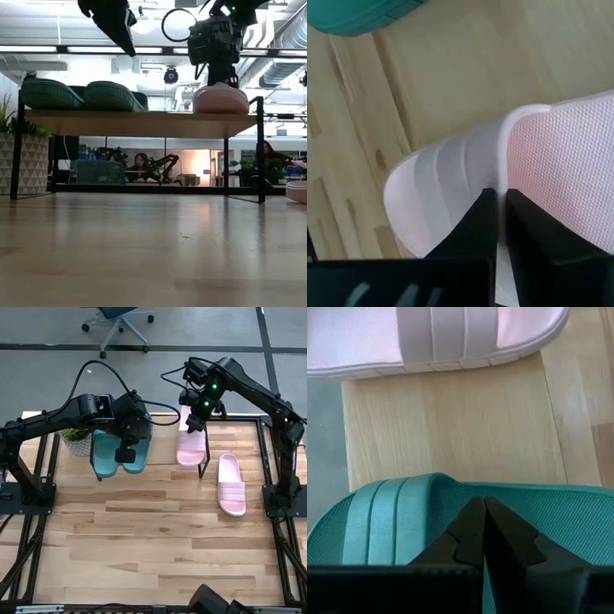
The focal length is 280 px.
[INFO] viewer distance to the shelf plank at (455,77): 38 cm.
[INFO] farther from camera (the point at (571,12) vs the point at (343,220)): The point at (343,220).
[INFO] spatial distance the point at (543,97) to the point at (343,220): 42 cm.
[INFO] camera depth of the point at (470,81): 37 cm.
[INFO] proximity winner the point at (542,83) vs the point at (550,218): The point at (550,218).
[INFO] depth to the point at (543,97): 32 cm.
